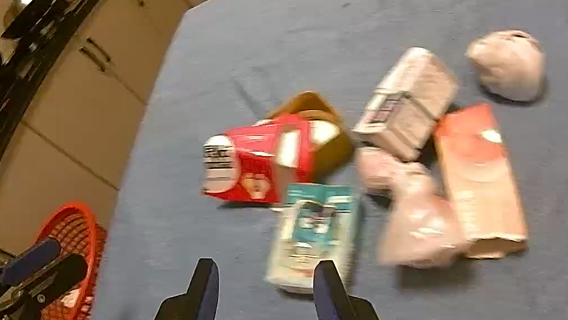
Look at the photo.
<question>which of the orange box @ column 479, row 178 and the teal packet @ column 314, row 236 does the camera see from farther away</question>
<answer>teal packet</answer>
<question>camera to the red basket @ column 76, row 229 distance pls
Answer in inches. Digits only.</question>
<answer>18.4</answer>
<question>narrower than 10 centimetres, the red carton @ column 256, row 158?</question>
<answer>yep</answer>
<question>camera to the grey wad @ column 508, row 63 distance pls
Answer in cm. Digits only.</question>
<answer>20.3</answer>
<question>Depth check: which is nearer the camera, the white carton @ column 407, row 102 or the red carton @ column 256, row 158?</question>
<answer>white carton</answer>
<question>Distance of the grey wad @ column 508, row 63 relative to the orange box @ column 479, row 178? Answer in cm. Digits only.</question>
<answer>10.1</answer>
